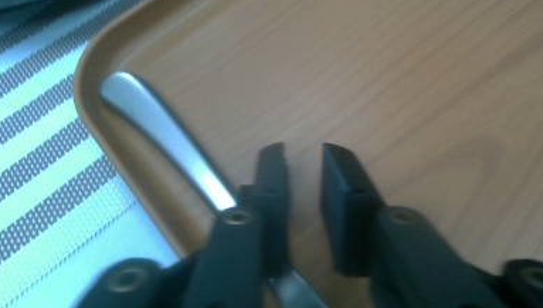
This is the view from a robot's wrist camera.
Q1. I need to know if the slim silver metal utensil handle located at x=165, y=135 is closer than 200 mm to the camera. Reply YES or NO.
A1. YES

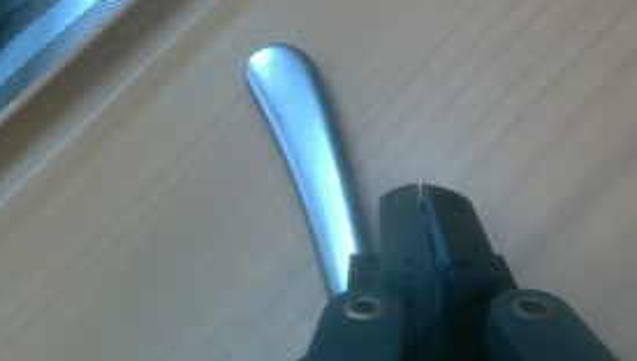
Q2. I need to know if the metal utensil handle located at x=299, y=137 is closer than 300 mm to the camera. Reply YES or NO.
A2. YES

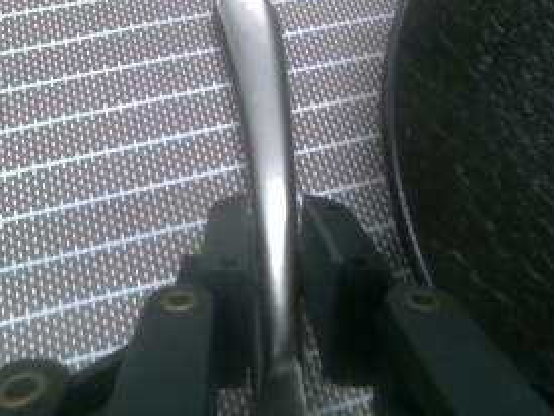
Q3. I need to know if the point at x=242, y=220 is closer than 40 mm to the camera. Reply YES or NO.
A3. NO

